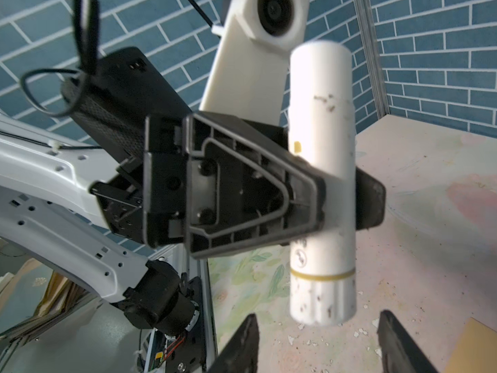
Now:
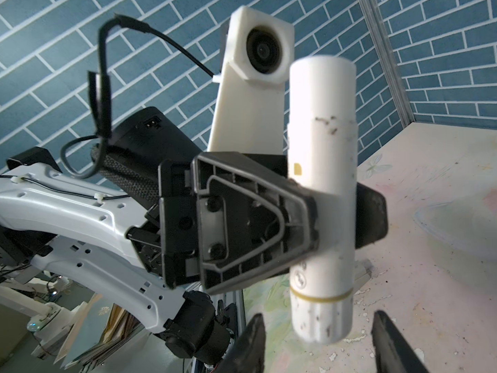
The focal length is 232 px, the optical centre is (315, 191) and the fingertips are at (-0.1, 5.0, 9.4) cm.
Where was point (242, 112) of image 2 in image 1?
[243, 73]
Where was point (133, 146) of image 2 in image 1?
[113, 88]
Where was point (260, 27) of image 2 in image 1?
out of view
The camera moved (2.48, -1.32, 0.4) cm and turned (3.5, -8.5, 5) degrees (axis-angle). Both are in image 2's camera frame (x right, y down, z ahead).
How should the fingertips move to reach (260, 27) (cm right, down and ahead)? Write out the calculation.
In image 1: out of view, so can't triangulate
Estimated depth ≈ 12.8 cm
Right of the camera ≈ -3.1 cm
Down from the camera ≈ -8.5 cm
Offset = (right, down, depth) − fingertips = (-3.1, -8.5, 12.8) − (-0.1, 5.0, 9.4) = (-3.0, -13.5, 3.4) cm
Is that point where the fingertips would close? no
